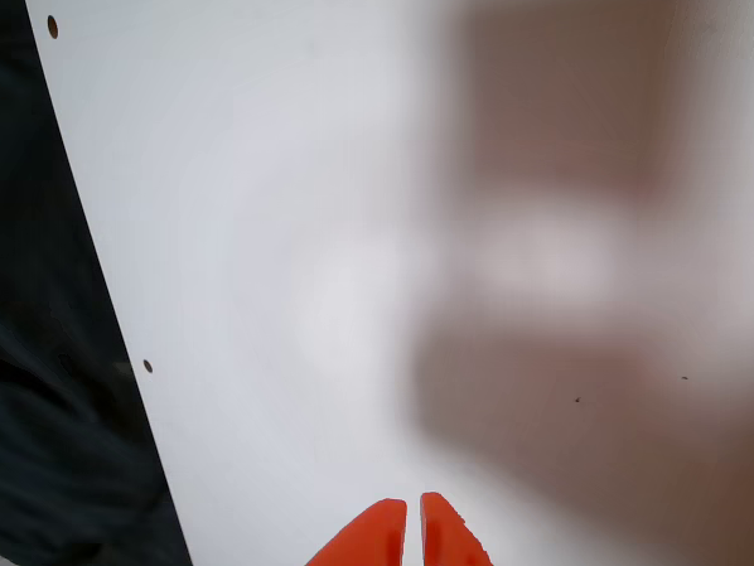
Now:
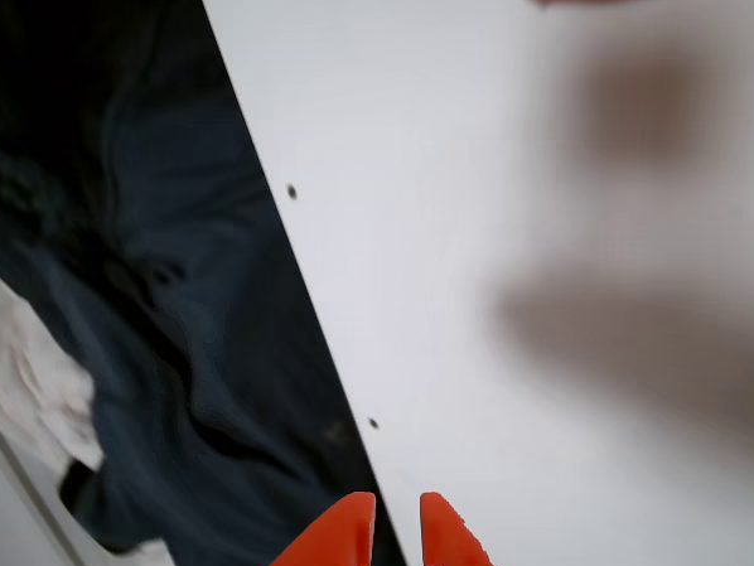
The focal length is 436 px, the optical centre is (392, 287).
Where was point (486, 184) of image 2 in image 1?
[308, 80]
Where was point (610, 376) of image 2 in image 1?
[416, 386]
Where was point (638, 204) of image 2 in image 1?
[494, 163]
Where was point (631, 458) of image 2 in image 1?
[420, 484]
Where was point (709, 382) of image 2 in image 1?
[523, 421]
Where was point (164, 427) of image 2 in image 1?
out of view
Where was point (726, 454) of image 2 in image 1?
[523, 506]
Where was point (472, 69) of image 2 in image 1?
out of view
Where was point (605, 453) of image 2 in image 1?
[395, 472]
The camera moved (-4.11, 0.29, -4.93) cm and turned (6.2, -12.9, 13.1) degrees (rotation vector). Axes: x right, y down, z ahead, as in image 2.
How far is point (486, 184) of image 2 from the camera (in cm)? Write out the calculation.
Same point in image 1: (308, 80)
Lens distortion: small
Corrected for the turn = (308, 80) rotated by (-6.2, 12.9, -13.1) degrees = (371, 151)
Shift in x = 371 - 486 = -115 px
Pixels from centre = 371 - 392 = -21 px
Depth = (focal length · move right - pixels from centre · move ahead) / shift = (436 · (-4.11) - (-21) · (-4.93)) / (-115) = (-1791.96 - 103.53) / (-115) = -1895.49 / (-115) = 16.5 cm
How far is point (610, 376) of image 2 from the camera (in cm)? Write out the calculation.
Same point in image 1: (416, 386)
Lens distortion: small
Corrected for the turn = (416, 386) rotated by (-6.2, 12.9, -13.1) degrees = (549, 422)
Shift in x = 549 - 610 = -61 px
Pixels from centre = 549 - 392 = 157 px
Depth = (focal length · move right - pixels from centre · move ahead) / shift = (436 · (-4.11) - 157 · (-4.93)) / (-61) = (-1791.96 - (-774.01)) / (-61) = -1017.95 / (-61) = 16.7 cm
